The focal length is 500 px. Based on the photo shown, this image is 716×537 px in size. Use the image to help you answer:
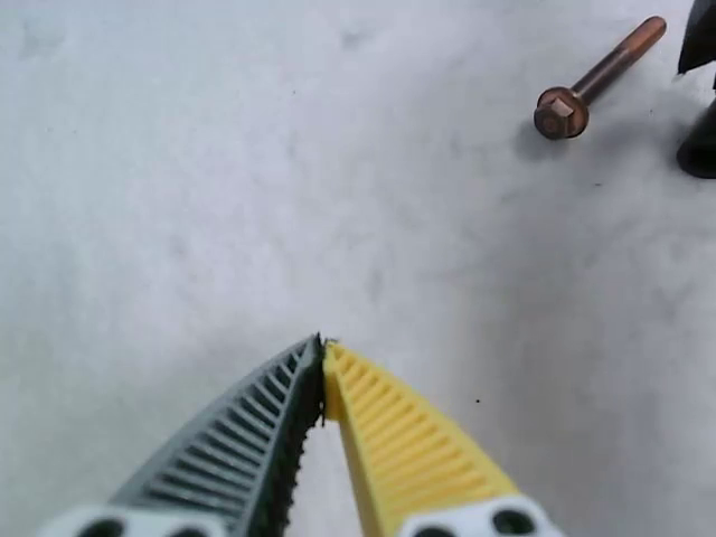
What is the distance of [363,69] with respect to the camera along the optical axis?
21.2cm

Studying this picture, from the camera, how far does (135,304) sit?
0.181m

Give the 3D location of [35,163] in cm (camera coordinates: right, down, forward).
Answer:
(-13.3, -4.3, 20.9)

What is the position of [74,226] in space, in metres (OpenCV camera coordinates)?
(-0.110, -0.016, 0.195)

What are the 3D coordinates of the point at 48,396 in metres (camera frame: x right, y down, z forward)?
(-0.104, 0.043, 0.170)

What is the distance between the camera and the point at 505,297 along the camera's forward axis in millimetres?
169

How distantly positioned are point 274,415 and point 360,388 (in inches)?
0.80

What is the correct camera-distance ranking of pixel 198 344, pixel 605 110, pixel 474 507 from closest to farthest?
pixel 474 507 < pixel 198 344 < pixel 605 110

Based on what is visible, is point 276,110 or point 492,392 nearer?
point 492,392

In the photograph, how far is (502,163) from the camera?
189mm

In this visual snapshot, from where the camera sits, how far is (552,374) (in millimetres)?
159

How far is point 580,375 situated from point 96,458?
15.5 cm

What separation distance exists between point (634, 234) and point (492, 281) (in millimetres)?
52

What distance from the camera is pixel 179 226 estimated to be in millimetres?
191

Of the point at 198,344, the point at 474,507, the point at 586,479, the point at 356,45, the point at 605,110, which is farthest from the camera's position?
the point at 356,45

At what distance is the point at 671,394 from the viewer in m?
0.153

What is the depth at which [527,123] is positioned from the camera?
195mm

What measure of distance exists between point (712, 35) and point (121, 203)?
20.4 cm

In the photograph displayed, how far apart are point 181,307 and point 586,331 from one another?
5.38 inches

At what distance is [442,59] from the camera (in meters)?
0.210

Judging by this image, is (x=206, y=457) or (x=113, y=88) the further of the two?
(x=113, y=88)

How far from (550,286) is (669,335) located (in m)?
0.038

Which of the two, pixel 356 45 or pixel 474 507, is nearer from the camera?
pixel 474 507
